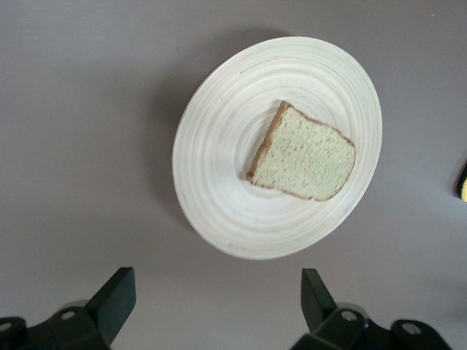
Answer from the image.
Hey, could you tell me where the bread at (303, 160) sits relative to the gripper camera? Give me x, y, z in m, with the axes defined as x right, y down, z forward.
(0.097, -0.026, 0.404)

